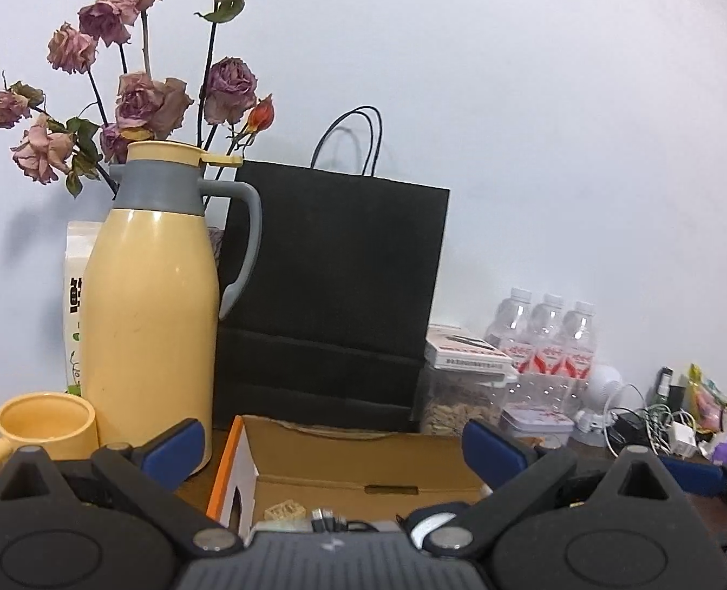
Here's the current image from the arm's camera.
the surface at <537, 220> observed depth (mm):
595
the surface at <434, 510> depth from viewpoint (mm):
317
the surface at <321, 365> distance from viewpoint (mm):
469
